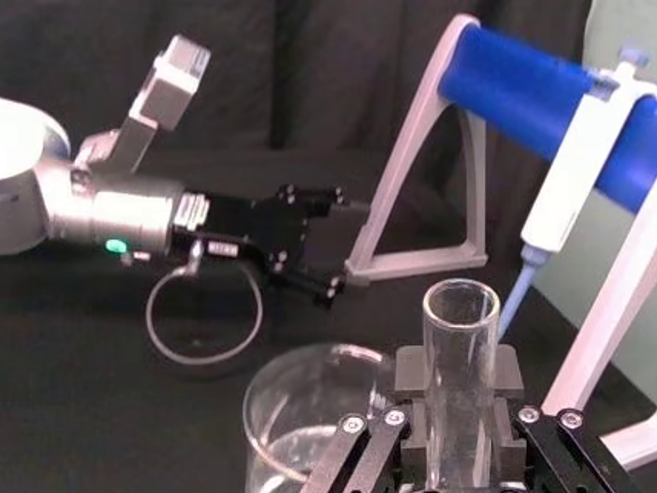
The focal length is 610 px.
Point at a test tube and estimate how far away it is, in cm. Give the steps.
Location: (461, 307)
Edge pixels: (425, 383), (493, 383)
Apparent size = 493 - 425 = 68 px
True size: about 1.5 cm
Distance from the camera = focal length * true size / apparent size = 610 * 1.5 / 68 = 13.5 cm
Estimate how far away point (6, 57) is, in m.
0.777
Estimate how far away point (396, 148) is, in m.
0.609
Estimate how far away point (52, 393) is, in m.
0.436
